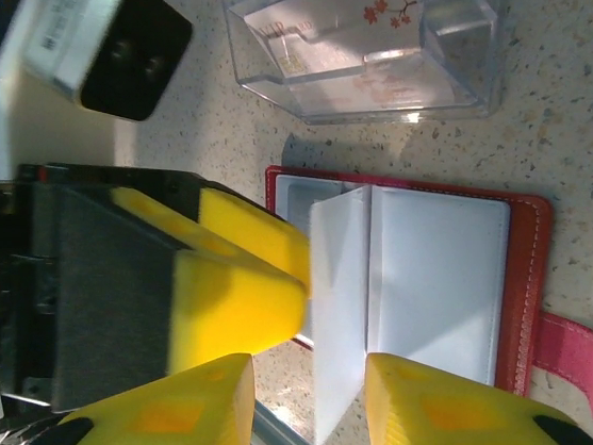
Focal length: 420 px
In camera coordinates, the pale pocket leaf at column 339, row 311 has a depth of 17 centimetres.
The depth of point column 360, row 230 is 18 centimetres.
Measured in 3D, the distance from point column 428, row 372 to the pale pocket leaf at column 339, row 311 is 9 centimetres.
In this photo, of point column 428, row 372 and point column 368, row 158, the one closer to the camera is point column 428, row 372.
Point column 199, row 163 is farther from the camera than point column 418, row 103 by 16 centimetres.
